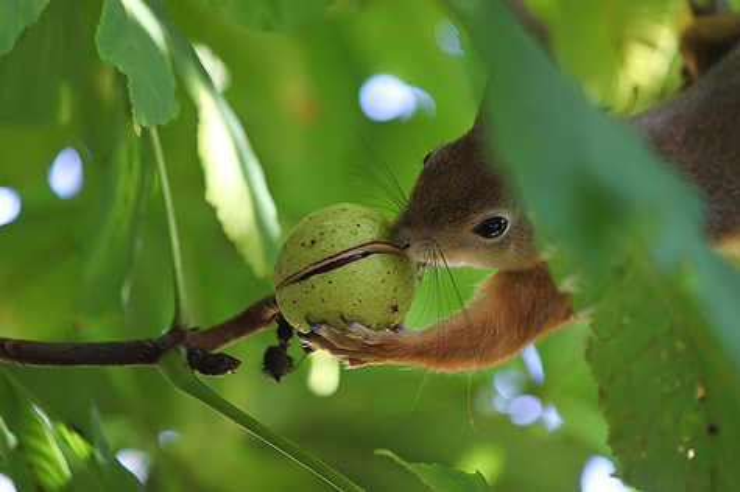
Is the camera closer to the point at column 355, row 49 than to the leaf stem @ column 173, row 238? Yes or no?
no
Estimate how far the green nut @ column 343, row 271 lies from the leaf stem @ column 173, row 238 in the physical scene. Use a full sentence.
Measured point to point, the leaf stem @ column 173, row 238 and the green nut @ column 343, row 271 are 6.1 centimeters apart.
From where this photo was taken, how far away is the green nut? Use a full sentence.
Relative to the camera, the green nut sits at a depth of 27.5 centimeters.
